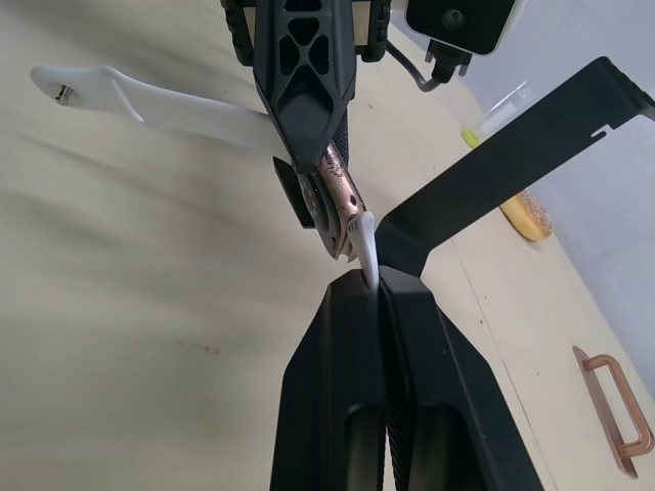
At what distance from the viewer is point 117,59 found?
0.237m

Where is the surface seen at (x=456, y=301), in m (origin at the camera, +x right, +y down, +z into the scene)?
(0.110, 0.047, 0.341)

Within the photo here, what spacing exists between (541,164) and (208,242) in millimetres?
201

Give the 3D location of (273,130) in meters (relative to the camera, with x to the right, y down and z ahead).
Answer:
(-0.014, -0.031, 0.108)

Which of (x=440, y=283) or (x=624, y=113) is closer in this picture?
(x=624, y=113)

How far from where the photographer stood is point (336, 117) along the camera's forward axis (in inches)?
4.02

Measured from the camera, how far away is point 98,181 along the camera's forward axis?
0.184 meters

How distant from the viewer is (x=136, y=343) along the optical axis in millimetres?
157

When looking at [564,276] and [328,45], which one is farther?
[564,276]

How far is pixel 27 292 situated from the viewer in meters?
0.143

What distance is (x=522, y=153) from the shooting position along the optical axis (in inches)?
9.63

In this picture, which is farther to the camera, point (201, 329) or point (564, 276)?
point (564, 276)

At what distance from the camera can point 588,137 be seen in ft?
0.719

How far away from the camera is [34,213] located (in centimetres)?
15.9

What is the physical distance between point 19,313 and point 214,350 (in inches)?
2.79

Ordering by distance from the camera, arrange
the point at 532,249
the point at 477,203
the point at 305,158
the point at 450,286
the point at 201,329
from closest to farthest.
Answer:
the point at 305,158, the point at 201,329, the point at 477,203, the point at 450,286, the point at 532,249

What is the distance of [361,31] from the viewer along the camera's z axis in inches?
5.82

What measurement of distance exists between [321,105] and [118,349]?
0.385ft

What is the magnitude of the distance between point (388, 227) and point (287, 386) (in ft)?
0.794

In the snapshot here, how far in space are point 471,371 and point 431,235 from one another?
24.5 cm

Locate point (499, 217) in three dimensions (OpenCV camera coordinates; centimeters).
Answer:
(23.5, -3.8, 54.6)

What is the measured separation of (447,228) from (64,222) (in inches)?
9.26

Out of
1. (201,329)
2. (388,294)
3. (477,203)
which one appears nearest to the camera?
(388,294)
